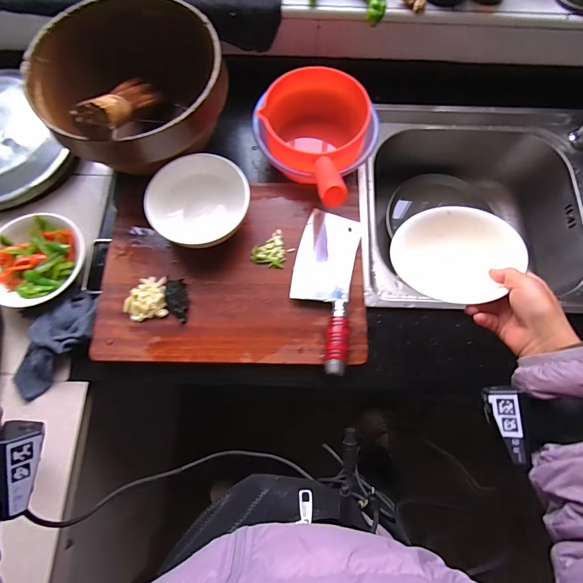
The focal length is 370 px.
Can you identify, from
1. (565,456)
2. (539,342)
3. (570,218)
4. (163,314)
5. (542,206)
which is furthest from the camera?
(542,206)

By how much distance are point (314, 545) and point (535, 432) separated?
24.0cm

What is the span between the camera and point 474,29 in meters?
0.61

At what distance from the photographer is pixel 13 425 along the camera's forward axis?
0.30m

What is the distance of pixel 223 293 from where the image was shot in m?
0.56

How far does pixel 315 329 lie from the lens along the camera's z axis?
1.761 ft

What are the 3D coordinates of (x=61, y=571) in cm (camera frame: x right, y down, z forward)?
(-31.2, 38.0, 50.7)

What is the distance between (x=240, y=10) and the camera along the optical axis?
0.59 m

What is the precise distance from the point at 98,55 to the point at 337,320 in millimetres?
571

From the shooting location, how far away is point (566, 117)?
2.338 feet

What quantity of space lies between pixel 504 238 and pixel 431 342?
0.19m

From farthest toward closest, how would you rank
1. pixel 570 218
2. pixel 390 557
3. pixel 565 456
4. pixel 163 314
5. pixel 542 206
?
pixel 542 206, pixel 570 218, pixel 163 314, pixel 565 456, pixel 390 557

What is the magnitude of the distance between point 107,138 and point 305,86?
1.020 feet

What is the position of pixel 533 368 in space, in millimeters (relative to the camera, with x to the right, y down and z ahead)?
(226, 71, 347)

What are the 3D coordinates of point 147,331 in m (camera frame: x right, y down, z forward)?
(-0.209, 0.058, 0.535)

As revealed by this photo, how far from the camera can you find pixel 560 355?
0.34m

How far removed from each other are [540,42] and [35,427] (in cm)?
87.0

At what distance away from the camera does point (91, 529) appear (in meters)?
0.62

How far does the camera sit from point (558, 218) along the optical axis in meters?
0.70

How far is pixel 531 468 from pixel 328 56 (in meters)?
0.68

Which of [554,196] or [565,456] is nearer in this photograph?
[565,456]

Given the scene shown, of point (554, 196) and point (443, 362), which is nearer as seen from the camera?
point (443, 362)

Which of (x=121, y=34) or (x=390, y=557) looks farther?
(x=121, y=34)
